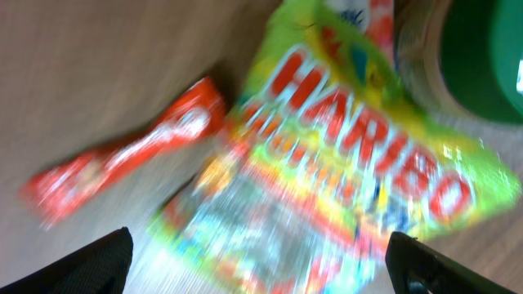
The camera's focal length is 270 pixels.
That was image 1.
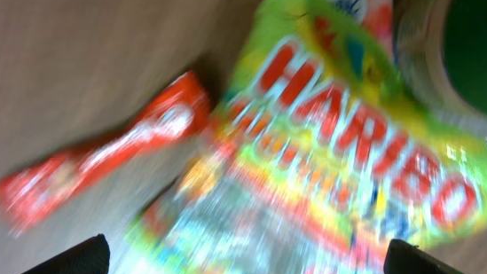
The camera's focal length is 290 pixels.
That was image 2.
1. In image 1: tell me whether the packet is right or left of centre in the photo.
Left.
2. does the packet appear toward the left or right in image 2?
Left.
